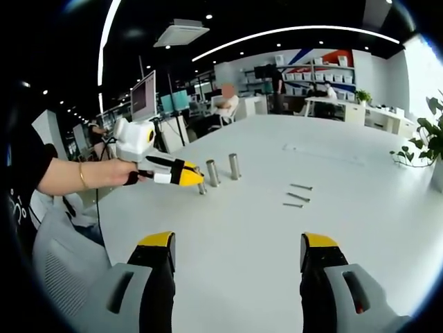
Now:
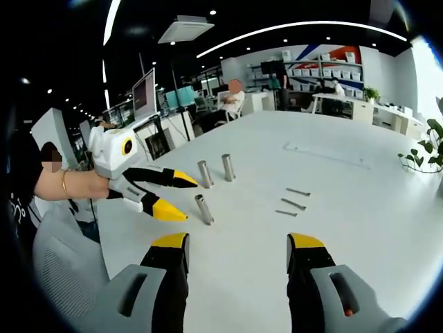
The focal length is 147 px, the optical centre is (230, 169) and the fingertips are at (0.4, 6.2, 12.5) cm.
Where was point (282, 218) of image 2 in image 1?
[288, 210]
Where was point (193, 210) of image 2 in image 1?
[201, 206]
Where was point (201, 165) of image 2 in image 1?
[210, 164]
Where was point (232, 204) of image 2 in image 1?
[240, 200]
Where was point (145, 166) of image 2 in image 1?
[159, 156]
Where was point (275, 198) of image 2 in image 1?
[281, 192]
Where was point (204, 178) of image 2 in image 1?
[212, 177]
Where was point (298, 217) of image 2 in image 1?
[304, 208]
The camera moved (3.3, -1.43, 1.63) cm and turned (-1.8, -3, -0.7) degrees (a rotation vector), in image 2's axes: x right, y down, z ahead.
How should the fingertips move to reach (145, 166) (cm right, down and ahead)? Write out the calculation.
Same point in image 1: (159, 156)
Lens distortion: too large to triangulate
Estimated depth ≈ 23.0 cm
Right of the camera ≈ -15.3 cm
Down from the camera ≈ -0.5 cm
Offset = (right, down, depth) - fingertips = (-15.3, -0.5, 23.0) - (0.4, 6.2, 12.5) = (-15.7, -6.7, 10.5) cm
Between the fingers? no
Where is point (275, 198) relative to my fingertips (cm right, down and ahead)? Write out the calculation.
Same point in image 1: (281, 192)
Lens distortion: small
With the camera's turn undone = (281, 192) rotated by (1.8, 3, 0.7) degrees = (289, 188)
Parallax in x = 289 - 275 = 14 px
Pixels from centre = 289 - 230 = 59 px
Depth = (focal length × move right - pixels from centre × move ahead) / parallax = (147 × 3.3 - 59 × 1.63) / 14 = (485.1 - 96.17) / 14 = 388.93 / 14 = 27.8 cm
Right of the camera ≈ 8.9 cm
Down from the camera ≈ 5.6 cm
Offset = (right, down, depth) - fingertips = (8.9, 5.6, 27.8) - (0.4, 6.2, 12.5) = (8.5, -0.6, 15.3) cm
Between the fingers? no
